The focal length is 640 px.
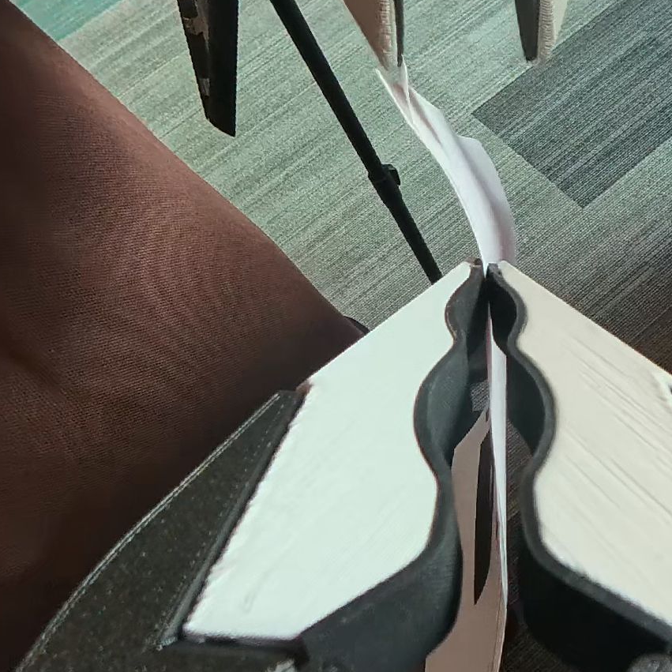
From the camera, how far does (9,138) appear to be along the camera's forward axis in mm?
294

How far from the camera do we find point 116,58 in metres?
2.40

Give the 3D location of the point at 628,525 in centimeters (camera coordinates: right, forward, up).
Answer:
(3.4, 6.8, -2.2)

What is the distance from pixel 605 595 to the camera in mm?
62

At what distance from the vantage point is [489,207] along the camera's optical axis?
15.3cm

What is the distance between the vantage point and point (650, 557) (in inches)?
2.54

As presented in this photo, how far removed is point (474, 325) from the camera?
0.12m

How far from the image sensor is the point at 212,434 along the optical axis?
0.35 m

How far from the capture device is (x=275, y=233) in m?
1.82

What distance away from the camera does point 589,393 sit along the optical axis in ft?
0.29

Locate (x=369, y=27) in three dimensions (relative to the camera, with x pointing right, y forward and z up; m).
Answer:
(0.008, 0.127, 0.061)
